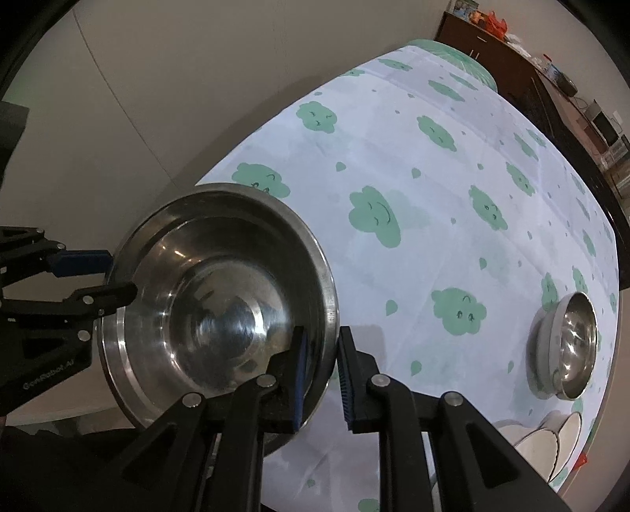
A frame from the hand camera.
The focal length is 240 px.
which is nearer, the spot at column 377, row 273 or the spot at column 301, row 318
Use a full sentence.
Looking at the spot at column 377, row 273 and the spot at column 301, row 318, what sits nearer the lens is the spot at column 301, row 318.
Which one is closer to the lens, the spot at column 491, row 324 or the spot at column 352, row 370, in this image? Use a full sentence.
Comparing how far the spot at column 491, row 324 and the spot at column 352, row 370 are from the camera, the nearer is the spot at column 352, row 370.
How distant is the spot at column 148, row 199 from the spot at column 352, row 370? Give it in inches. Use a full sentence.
The real-world distance between the spot at column 352, row 370 and the spot at column 148, row 199 is approximately 21.3 inches.
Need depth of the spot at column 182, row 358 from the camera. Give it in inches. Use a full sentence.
Relative to the camera, the spot at column 182, row 358 sits at a depth of 6.6 inches.
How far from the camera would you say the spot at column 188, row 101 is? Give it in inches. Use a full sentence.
The depth of the spot at column 188, row 101 is 13.5 inches.
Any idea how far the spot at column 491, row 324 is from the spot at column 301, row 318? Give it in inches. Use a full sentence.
Between the spot at column 491, row 324 and the spot at column 301, row 318, the distance is 7.8 inches.
